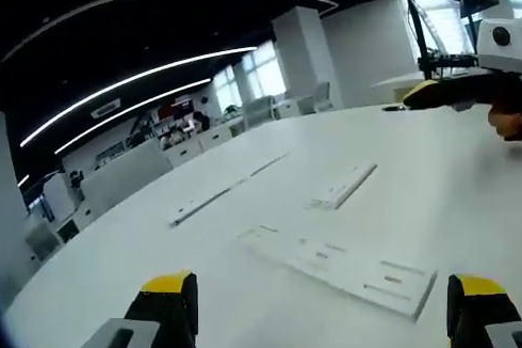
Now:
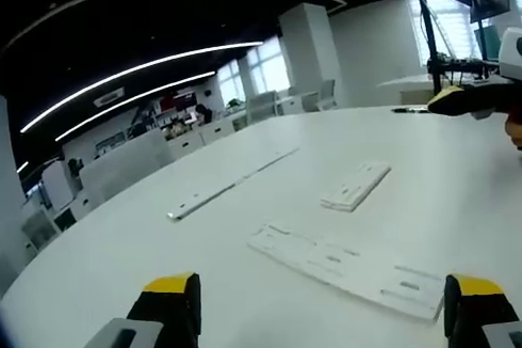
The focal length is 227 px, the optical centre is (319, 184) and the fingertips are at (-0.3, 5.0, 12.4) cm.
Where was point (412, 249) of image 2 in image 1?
[396, 244]
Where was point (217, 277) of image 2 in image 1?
[214, 278]
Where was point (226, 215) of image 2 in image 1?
[220, 218]
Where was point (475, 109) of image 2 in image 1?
[452, 101]
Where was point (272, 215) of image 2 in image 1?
[263, 216]
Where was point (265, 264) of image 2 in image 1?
[255, 262]
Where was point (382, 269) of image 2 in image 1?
[367, 264]
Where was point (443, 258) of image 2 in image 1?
[426, 252]
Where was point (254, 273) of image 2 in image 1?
[244, 270]
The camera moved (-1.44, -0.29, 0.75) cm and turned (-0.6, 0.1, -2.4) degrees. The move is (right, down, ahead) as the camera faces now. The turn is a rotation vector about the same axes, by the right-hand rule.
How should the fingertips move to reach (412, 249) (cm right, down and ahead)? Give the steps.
In image 1: (396, 244)
Lens distortion: too large to triangulate
Depth by eye ≈ 16.5 cm
Right of the camera ≈ 7.5 cm
Down from the camera ≈ 5.1 cm
From the fingertips = (right, down, depth) - fingertips = (7.5, 5.1, 16.5) - (-0.3, 5.0, 12.4) = (7.8, 0.1, 4.1) cm
If I closed now, would that point be between the fingertips? no
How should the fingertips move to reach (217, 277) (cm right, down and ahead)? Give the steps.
In image 1: (214, 278)
Lens distortion: too large to triangulate
Depth by eye ≈ 18.1 cm
Right of the camera ≈ -9.4 cm
Down from the camera ≈ 8.5 cm
From the fingertips = (right, down, depth) - fingertips = (-9.4, 8.5, 18.1) - (-0.3, 5.0, 12.4) = (-9.1, 3.5, 5.7) cm
If I closed now, would that point be between the fingertips? no
